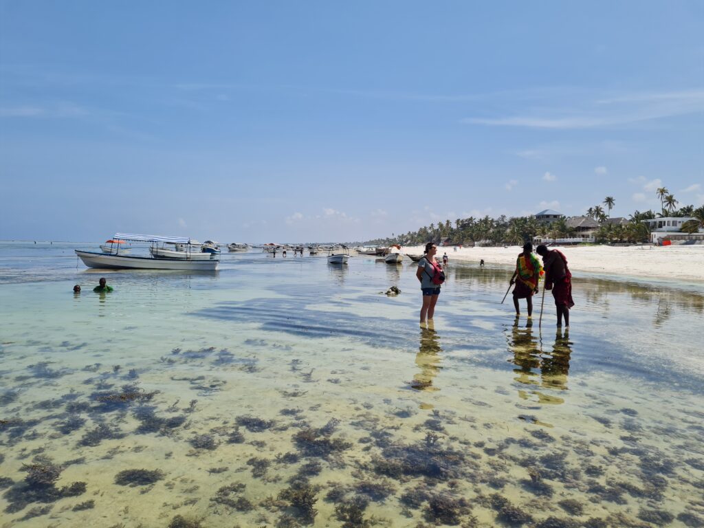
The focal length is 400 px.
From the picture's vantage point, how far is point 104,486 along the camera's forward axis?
353cm

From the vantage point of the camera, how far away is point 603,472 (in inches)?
149

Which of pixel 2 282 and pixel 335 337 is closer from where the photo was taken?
pixel 335 337

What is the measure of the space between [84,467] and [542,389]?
5.89 m

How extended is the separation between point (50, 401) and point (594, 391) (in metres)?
7.84

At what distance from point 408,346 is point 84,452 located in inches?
245

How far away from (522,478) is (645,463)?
4.49 ft

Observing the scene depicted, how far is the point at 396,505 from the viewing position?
10.8 ft

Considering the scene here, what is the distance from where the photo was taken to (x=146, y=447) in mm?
4207

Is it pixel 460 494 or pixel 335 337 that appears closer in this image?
pixel 460 494

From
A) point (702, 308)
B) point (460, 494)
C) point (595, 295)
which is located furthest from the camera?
point (595, 295)

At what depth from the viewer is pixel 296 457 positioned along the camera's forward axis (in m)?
4.04

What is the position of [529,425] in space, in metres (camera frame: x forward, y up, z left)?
(4.78, -1.95, -2.14)

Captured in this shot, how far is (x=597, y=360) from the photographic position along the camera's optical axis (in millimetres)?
7680

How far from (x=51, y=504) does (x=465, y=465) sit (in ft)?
12.0

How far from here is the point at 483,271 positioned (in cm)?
4028

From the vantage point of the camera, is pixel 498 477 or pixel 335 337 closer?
pixel 498 477

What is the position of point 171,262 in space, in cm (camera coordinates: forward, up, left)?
(3841, 17, 1745)

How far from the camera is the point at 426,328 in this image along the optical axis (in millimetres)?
11000

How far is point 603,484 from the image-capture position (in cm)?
361

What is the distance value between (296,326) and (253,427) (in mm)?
6730

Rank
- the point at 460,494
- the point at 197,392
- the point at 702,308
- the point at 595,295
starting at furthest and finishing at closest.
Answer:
1. the point at 595,295
2. the point at 702,308
3. the point at 197,392
4. the point at 460,494

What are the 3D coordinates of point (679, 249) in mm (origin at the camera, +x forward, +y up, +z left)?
(51344, 1822, -42340)
